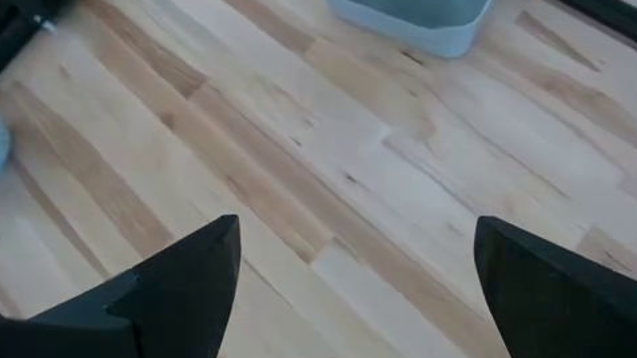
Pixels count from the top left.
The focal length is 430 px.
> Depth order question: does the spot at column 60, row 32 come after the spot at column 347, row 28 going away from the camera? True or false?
true
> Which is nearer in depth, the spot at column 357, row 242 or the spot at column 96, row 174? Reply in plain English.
The closer one is the spot at column 357, row 242.
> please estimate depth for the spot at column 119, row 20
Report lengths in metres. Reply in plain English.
About 0.615 m from the camera.
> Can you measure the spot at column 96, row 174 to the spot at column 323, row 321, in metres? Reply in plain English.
My estimate is 0.354 m.
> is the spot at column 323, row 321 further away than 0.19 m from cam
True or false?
true
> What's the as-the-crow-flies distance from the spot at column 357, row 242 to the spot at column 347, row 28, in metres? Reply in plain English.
Approximately 0.260 m.
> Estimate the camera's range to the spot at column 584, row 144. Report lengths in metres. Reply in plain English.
Roughly 0.436 m.
